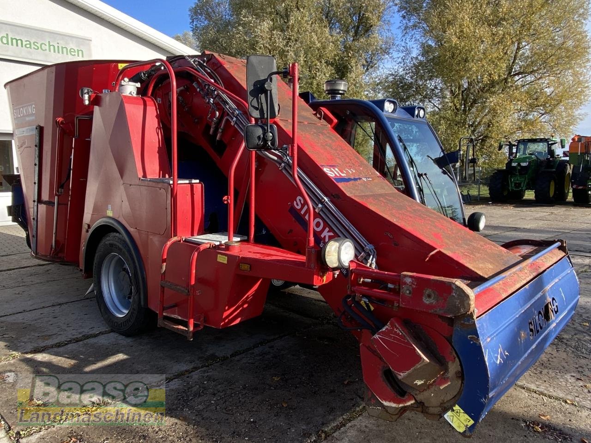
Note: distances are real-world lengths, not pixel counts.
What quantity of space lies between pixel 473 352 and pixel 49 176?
4.99 meters

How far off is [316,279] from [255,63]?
4.43 ft

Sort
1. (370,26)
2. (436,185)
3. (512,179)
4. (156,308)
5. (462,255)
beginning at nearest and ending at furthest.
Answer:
(462,255), (156,308), (436,185), (512,179), (370,26)

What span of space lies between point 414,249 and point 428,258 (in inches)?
4.3

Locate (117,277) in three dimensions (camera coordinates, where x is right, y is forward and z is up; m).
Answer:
(-1.73, 4.43, -0.55)

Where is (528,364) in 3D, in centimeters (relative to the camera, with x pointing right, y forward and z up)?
(143, 279, -88)

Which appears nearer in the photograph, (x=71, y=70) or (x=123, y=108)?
(x=123, y=108)

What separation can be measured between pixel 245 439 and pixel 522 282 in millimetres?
1984

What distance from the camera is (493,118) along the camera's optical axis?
18984 mm

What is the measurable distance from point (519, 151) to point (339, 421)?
58.3 ft

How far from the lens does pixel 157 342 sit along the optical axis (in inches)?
162

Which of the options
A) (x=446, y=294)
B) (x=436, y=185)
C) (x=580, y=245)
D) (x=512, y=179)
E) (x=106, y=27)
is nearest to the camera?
(x=446, y=294)

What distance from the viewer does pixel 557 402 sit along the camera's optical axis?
10.3 feet

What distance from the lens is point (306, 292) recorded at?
568 cm

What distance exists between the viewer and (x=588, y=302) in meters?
5.24

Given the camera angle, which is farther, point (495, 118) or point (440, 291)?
point (495, 118)

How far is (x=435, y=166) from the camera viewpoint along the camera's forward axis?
502 centimetres

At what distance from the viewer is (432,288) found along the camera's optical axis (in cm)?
231

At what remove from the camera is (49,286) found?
6109 mm

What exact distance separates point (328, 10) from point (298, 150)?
18.9 m

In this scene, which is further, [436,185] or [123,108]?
[436,185]

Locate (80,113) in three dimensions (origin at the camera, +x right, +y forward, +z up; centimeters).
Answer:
(-244, 513, 122)

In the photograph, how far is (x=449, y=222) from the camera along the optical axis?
351cm
